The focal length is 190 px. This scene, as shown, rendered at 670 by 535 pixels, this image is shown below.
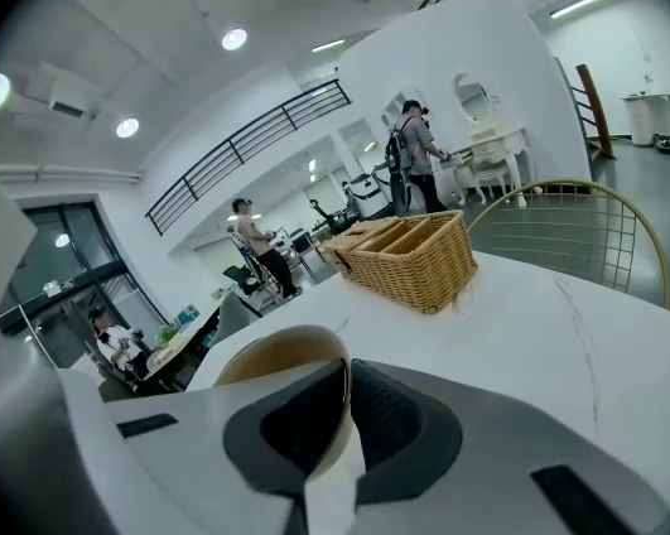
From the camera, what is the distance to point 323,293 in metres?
0.475

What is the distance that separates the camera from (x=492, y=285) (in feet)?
0.650

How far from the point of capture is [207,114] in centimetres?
364.8

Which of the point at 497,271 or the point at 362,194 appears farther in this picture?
the point at 362,194

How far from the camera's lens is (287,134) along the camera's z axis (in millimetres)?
3970

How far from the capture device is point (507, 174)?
144.2 cm

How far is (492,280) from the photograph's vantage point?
204mm

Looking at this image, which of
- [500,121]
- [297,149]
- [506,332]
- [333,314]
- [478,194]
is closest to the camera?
[506,332]

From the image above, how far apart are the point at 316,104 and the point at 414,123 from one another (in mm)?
3768

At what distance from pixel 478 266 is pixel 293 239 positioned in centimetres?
295.8

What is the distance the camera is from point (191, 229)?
428.4 centimetres

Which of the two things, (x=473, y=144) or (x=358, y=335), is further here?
(x=473, y=144)

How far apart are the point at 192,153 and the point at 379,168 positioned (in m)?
4.652

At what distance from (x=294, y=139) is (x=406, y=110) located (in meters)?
3.266

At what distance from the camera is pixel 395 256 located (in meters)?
0.213

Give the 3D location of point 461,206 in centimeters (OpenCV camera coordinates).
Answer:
(174.2, -86.3, 225.7)

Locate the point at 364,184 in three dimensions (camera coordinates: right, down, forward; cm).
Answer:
(57.5, -169.1, 366.9)

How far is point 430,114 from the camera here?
2.117 m

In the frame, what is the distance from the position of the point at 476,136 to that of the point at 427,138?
0.845m

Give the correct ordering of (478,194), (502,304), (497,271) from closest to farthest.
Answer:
1. (502,304)
2. (497,271)
3. (478,194)

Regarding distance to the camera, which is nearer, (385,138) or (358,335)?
(358,335)

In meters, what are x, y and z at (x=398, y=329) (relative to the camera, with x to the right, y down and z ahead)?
(0.082, 0.082, 0.234)

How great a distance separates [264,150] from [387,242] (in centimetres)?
492.4
